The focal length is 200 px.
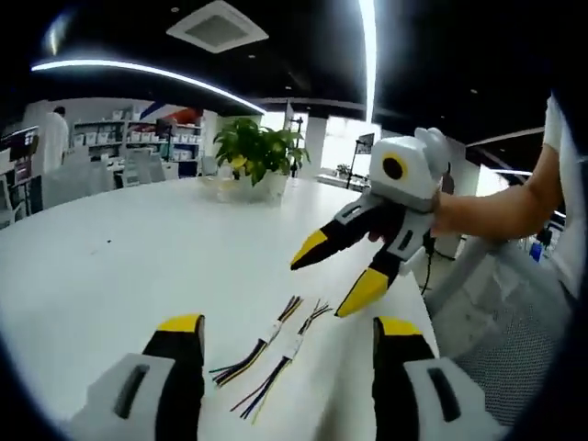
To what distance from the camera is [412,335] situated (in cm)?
7.8

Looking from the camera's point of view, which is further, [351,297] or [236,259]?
[236,259]

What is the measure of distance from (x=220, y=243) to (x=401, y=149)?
1.134 feet

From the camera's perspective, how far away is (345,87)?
3.286 metres

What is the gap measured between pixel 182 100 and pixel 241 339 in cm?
633.2

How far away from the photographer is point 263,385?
12.9 cm

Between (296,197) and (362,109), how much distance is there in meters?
4.694

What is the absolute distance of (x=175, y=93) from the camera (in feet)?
11.824

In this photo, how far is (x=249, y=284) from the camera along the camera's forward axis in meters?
0.269

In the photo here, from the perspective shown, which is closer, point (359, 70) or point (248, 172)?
point (248, 172)

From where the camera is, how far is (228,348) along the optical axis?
161mm

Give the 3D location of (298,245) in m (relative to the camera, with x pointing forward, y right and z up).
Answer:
(0.425, 0.015, -0.037)

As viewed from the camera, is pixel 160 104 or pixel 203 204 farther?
pixel 160 104

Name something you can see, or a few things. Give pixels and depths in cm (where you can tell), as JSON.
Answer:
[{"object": "potted plant", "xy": [252, 152], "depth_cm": 66.4}, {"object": "white table", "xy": [110, 266]}, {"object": "grey mesh chair", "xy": [514, 311]}]

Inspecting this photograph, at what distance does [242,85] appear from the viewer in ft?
12.235

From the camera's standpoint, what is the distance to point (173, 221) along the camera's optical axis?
0.429 meters

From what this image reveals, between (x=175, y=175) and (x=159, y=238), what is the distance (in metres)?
2.934

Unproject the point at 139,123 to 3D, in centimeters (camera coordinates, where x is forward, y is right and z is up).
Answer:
(336.2, -400.5, 277.2)
